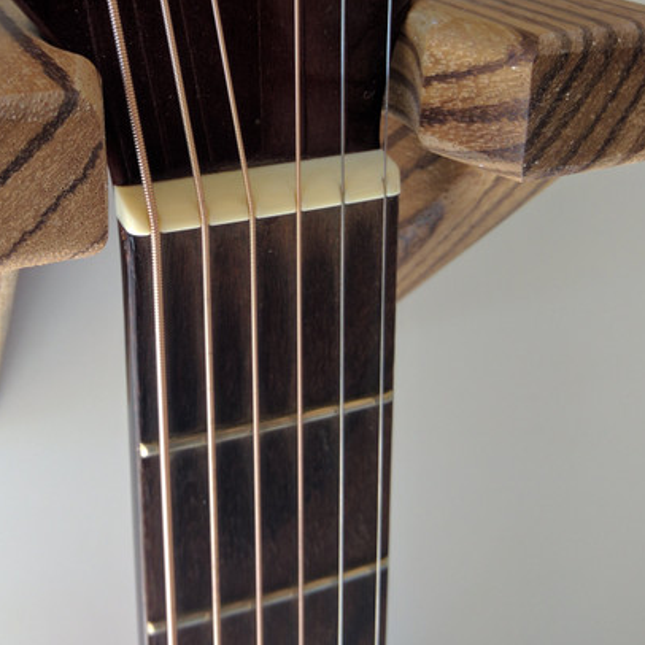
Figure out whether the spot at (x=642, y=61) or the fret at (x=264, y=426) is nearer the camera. spot at (x=642, y=61)
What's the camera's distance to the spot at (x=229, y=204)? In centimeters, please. 23.4
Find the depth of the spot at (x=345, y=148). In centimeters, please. 24.8
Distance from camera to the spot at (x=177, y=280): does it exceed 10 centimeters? yes
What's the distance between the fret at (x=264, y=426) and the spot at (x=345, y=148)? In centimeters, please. 4.9
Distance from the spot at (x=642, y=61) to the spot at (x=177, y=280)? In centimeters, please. 7.8
